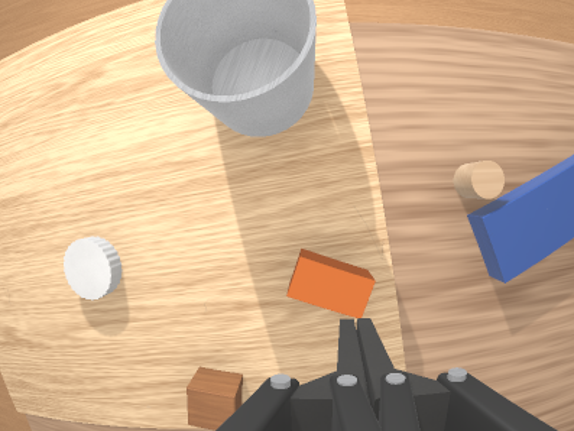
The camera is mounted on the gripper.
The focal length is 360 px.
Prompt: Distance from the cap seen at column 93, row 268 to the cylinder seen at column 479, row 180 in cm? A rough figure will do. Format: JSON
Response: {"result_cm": 31}

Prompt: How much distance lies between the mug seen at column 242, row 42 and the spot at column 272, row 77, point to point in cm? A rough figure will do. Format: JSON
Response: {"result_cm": 4}

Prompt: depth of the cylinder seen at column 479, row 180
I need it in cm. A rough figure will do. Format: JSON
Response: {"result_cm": 23}

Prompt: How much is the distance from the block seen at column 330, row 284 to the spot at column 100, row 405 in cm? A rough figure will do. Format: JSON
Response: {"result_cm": 28}

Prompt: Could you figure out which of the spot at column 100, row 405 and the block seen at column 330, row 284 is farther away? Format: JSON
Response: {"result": "spot at column 100, row 405"}

